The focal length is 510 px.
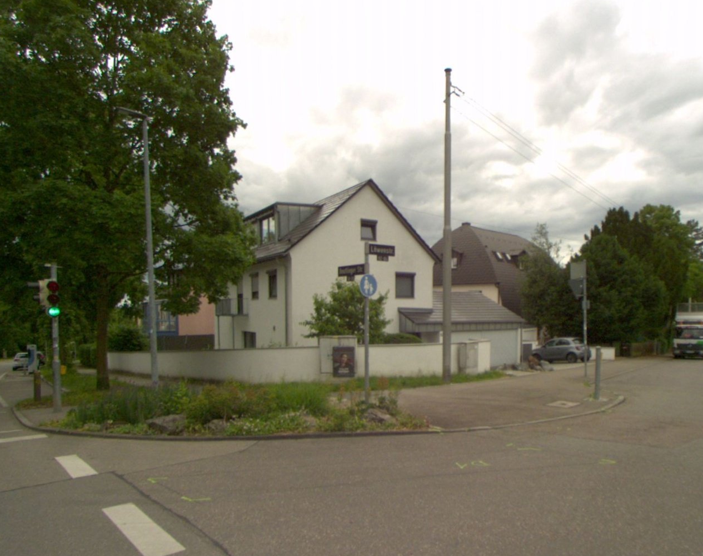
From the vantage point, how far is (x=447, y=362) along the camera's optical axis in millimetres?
16116

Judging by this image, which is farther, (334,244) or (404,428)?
(334,244)

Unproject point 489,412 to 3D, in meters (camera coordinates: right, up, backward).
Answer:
(2.89, -2.76, -9.93)

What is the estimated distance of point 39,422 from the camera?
11742 mm

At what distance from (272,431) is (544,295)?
31061mm

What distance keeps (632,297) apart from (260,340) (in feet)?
78.6

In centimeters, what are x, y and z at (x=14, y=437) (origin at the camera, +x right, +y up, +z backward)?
(-634, -307, -1012)

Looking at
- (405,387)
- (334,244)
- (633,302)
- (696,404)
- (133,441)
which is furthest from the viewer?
(633,302)

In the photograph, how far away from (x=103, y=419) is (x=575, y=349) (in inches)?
985

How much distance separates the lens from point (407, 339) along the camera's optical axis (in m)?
22.9

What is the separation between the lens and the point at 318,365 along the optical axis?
15602 mm

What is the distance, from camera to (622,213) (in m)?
40.6

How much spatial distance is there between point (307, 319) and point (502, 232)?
29.5 metres

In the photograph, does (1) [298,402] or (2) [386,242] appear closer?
(1) [298,402]

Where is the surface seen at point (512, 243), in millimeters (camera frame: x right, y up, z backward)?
(14531, 2983, -44283)

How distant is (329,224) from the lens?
23689 millimetres

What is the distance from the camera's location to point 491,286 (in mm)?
38804

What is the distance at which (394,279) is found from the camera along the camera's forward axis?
25.2 metres

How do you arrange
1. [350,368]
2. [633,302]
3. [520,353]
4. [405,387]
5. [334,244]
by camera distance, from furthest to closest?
[633,302] → [520,353] → [334,244] → [350,368] → [405,387]

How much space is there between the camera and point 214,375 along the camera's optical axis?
18.0 m

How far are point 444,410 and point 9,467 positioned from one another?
733 centimetres

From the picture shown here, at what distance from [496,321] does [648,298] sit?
12.9 meters

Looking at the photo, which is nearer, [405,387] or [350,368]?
[405,387]
